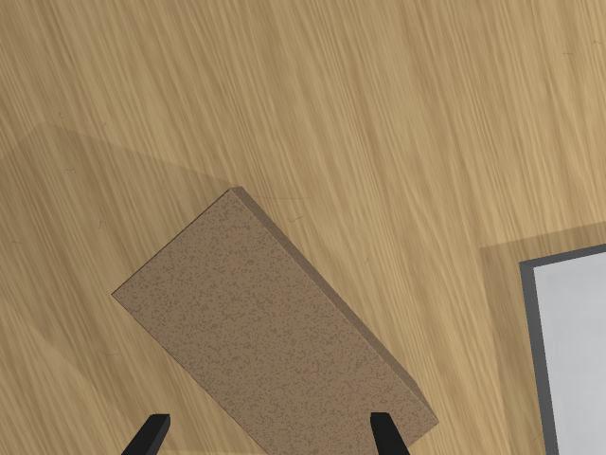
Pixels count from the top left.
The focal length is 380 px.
Query: Tell me if the point at (152, 407) is beyond 12 centimetres from the camera. Reply YES or NO.
Result: YES
Query: the box at (271, 336) further than 50 centimetres from cam
Reply YES or NO.
Result: NO
Query: Quick one: depth of the point at (106, 120)?
Result: 23.5 centimetres
Query: i need the depth for the point at (208, 364)
Result: 20.8 centimetres
Query: Estimate the camera's range to the point at (82, 64).
Result: 23.1 centimetres
Query: Estimate, in the real 3D scene, the distance from the box at (271, 336) to the point at (271, 10).
Result: 19.2 centimetres
Query: Could you work out the distance between the point at (106, 120) and the point at (77, 90)?
Result: 2.5 centimetres
Query: What's the as-the-crow-flies distance from the point at (208, 364) to the point at (297, 120)?
Result: 15.3 centimetres
